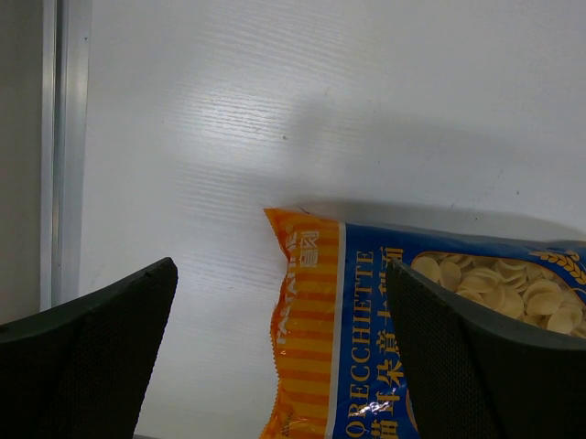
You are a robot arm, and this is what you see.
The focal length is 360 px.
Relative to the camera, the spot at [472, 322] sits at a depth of 8.1 cm.
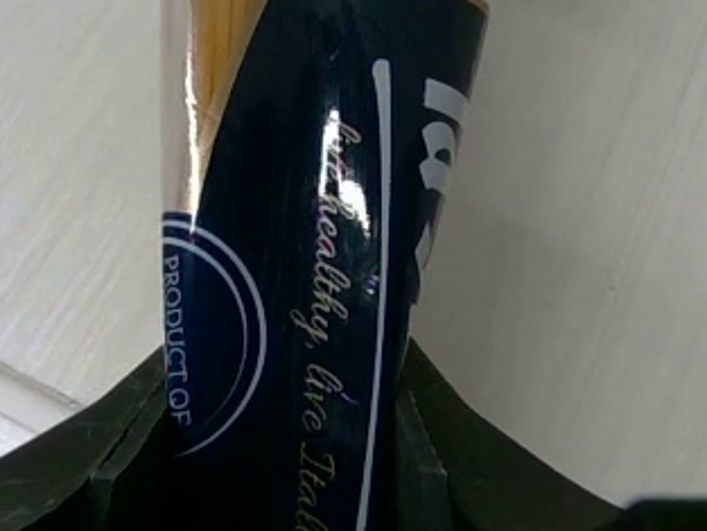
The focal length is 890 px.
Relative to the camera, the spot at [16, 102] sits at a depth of 21.2 cm.
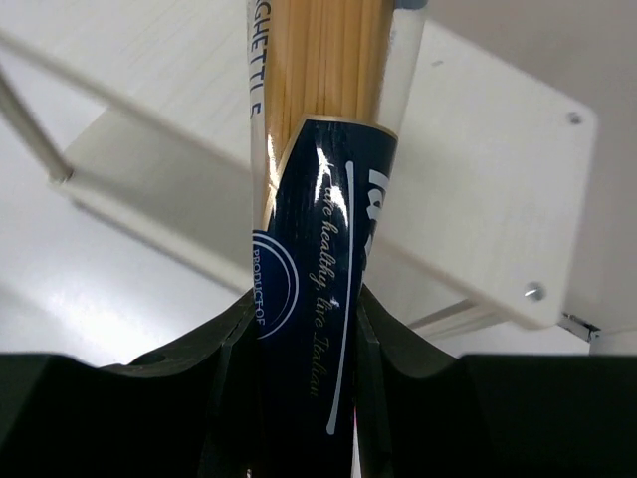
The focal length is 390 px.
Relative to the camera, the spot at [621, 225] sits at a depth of 45.9 cm.
